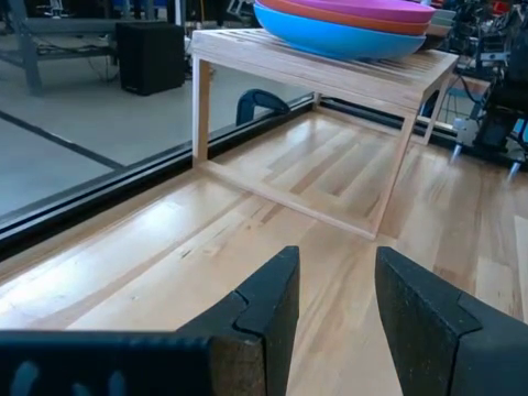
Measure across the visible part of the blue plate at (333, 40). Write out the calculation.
Actual size ≈ 16.2 cm
Edge pixels: (261, 23), (412, 53)
Apparent size = √((412 - 261)² + (53 - 23)²) = 154 px
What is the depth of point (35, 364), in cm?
3.5
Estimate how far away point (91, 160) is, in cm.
210.0
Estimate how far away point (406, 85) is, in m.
0.315
